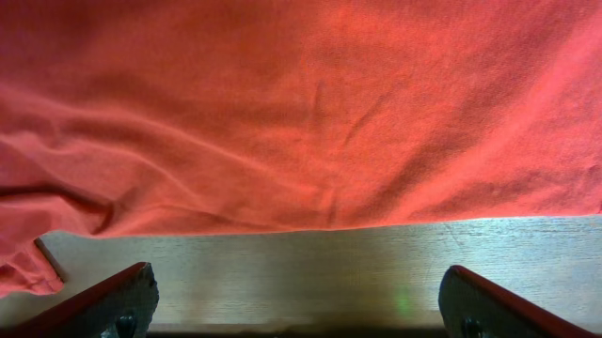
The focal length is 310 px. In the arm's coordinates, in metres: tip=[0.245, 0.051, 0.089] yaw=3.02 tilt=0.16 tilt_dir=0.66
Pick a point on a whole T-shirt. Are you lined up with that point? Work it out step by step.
Whole T-shirt: pixel (220, 116)
Going straight down, the gripper lands at: (318, 141)
Gap right in the image ≈ -0.057 m
Gap up in the image ≈ 0.012 m
Image right, in the arm's axes = (cos(yaw), sin(yaw)) = (cos(3.02), sin(3.02)) = (-0.993, 0.121)
Image up, in the arm's axes = (-sin(yaw), cos(yaw)) = (-0.121, -0.993)
Move = gap right × image right + gap up × image up = -0.057 × (-0.993, 0.121) + 0.012 × (-0.121, -0.993) = (0.055, -0.019) m
Target = tip + move = (0.245, 0.051) + (0.055, -0.019) = (0.300, 0.032) m
Length of the move = √(0.055² + (-0.019)²) = 0.058 m
Lined up (within 0.02 m)? 0.058 ≥ 0.02, so no
